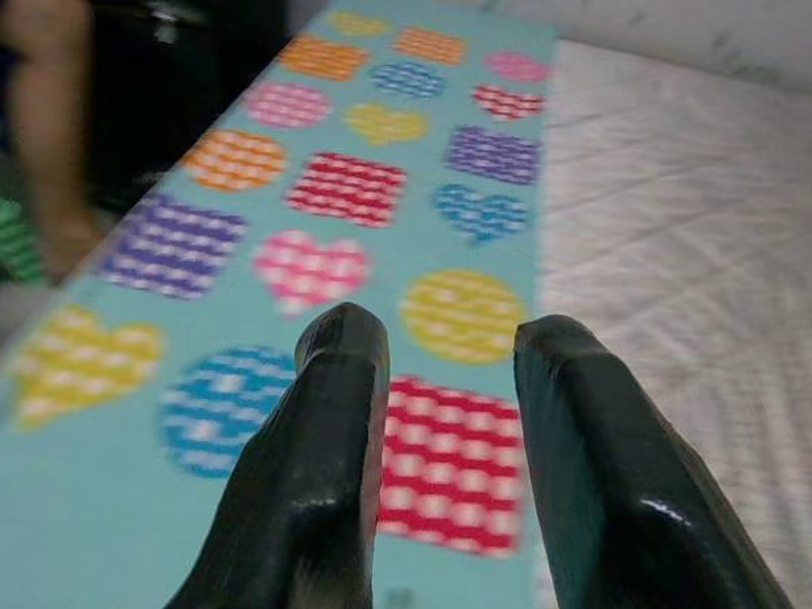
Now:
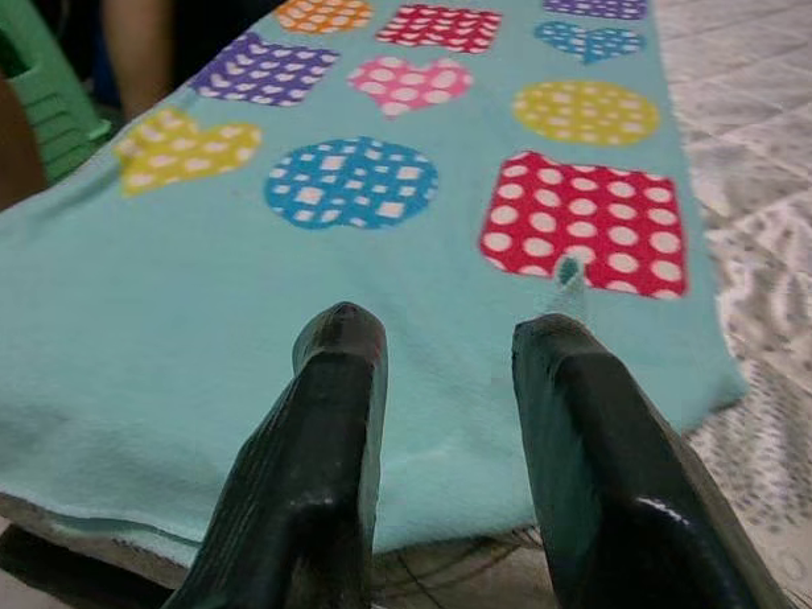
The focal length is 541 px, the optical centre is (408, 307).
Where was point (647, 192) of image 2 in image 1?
[500, 424]
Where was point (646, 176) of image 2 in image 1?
[501, 404]
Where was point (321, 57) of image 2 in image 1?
[228, 227]
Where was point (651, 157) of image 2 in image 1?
[508, 380]
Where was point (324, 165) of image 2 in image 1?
[220, 387]
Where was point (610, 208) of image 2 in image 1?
[467, 445]
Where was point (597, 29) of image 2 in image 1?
[489, 197]
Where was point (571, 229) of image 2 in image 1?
[430, 471]
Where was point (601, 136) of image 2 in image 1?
[472, 351]
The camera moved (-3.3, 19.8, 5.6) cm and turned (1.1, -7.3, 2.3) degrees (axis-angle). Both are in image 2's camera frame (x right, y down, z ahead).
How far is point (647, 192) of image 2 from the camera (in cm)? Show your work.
Same point in image 1: (500, 424)
Lens distortion: small
With the camera's turn undone = (500, 424) rotated by (-1.1, 7.3, -2.3) degrees = (579, 433)
Shift in y = 433 − 192 = 241 px
Pixels from centre = 433 − 307 = 126 px
Depth = (focal length × move down − pixels from centre × move ahead) / shift = (541 × 19.8 − 126 × 5.6) / 241 = (10711.8 − 705.6) / 241 = 10006.2 / 241 = 41.5 cm
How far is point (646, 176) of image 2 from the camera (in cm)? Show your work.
Same point in image 1: (501, 404)
Lens distortion: small
With the camera's turn undone = (501, 404) rotated by (-1.1, 7.3, -2.3) degrees = (579, 413)
Shift in y = 413 − 176 = 237 px
Pixels from centre = 413 − 307 = 106 px
Depth = (focal length × move down − pixels from centre × move ahead) / shift = (541 × 19.8 − 106 × 5.6) / 237 = (10711.8 − 593.6) / 237 = 10118.2 / 237 = 42.7 cm
